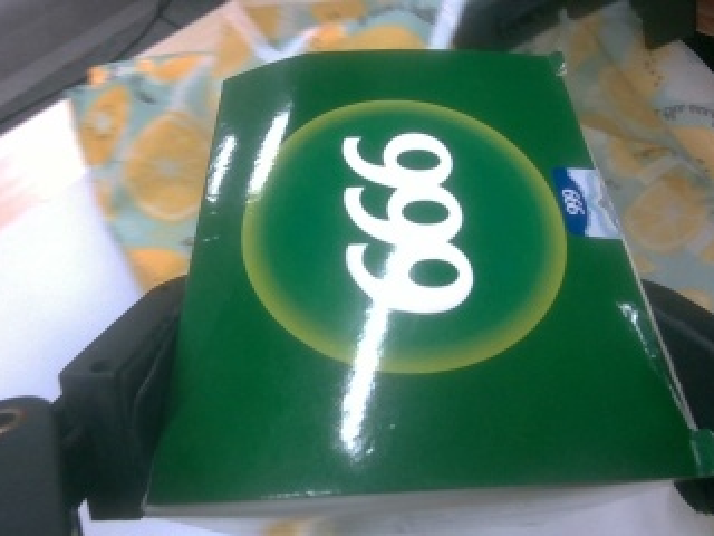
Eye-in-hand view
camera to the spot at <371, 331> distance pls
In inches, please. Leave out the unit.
2.7
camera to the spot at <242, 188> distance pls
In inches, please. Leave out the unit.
3.1
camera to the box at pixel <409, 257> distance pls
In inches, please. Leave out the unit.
2.8
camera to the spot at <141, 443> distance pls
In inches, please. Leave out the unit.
2.4
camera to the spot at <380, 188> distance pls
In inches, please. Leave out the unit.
3.1
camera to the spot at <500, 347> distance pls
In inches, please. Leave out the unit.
2.6
